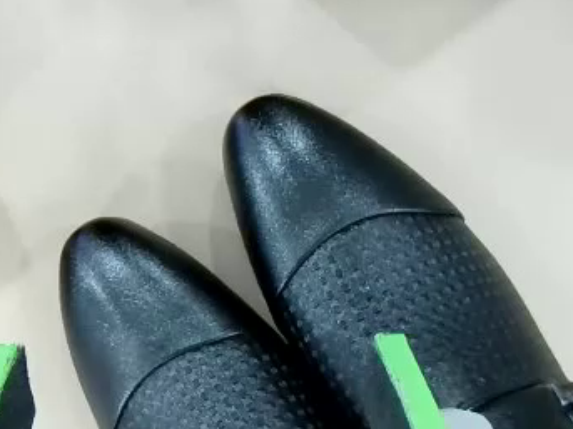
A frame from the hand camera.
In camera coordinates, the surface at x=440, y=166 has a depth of 261 millimetres.
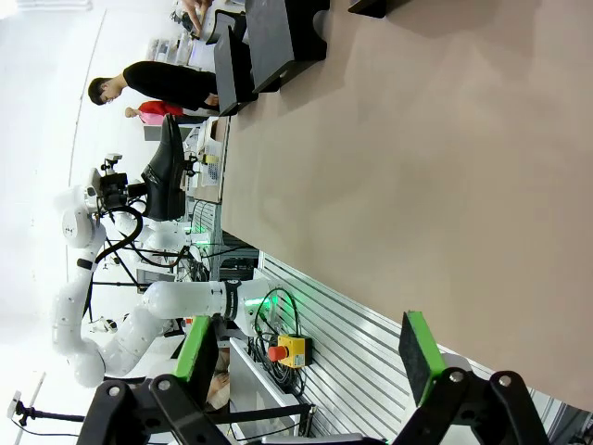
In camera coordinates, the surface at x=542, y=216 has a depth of 211 millimetres.
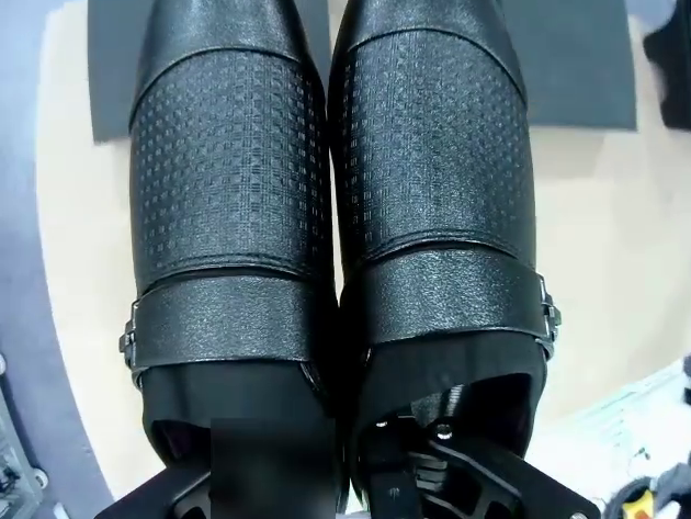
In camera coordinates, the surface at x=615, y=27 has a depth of 344 millimetres.
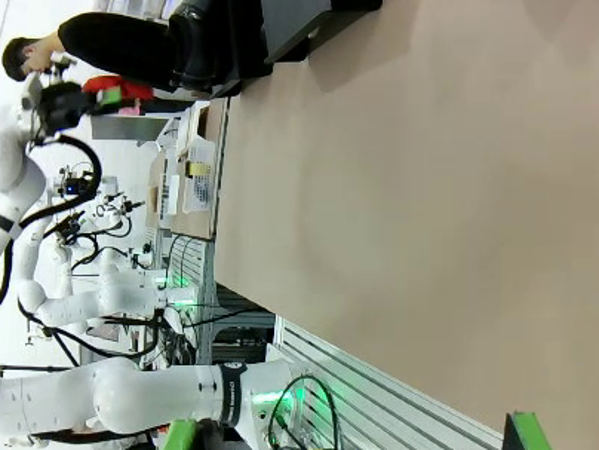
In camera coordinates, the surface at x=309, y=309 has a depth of 667 millimetres.
